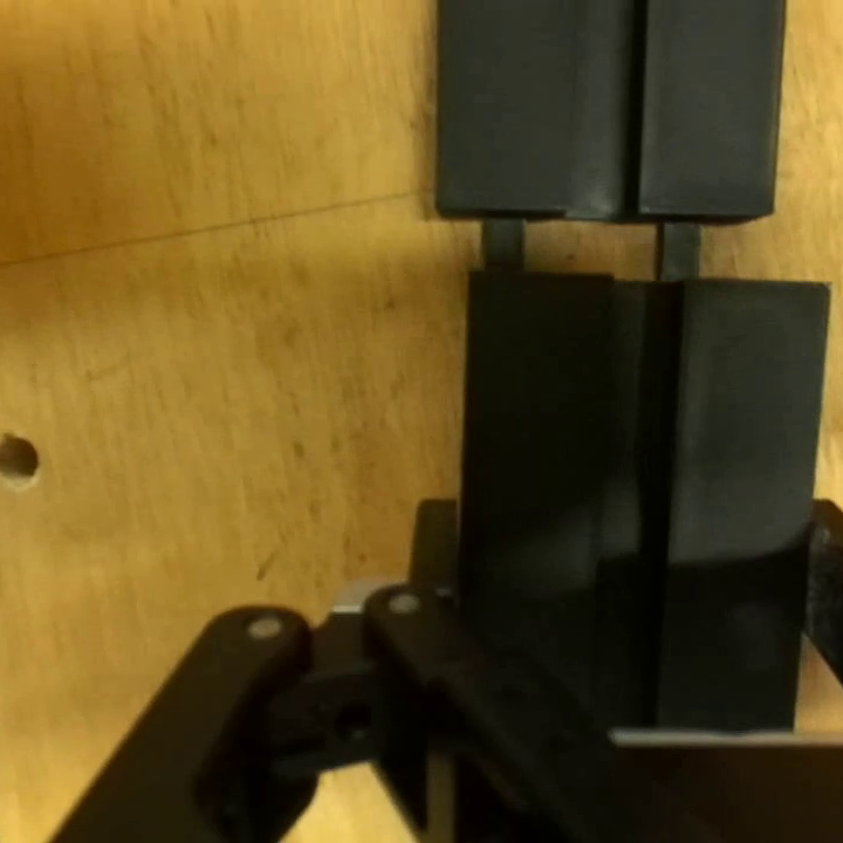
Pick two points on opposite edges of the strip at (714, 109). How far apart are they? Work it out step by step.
True size ≈ 2.4 cm
Edges: (642, 105), (779, 113)
Apparent size = √((779 - 642)² + (113 - 105)²) = 137 px
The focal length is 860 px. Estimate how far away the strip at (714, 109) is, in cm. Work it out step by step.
Distance = focal length · true size / apparent size = 860 · 2.4 / 137 = 15.1 cm
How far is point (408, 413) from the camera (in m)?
0.18
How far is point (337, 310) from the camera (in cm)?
17.9
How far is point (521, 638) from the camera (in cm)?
14.7
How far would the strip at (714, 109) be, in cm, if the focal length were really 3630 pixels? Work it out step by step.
Distance = focal length · true size / apparent size = 3630 · 2.4 / 137 = 63.6 cm
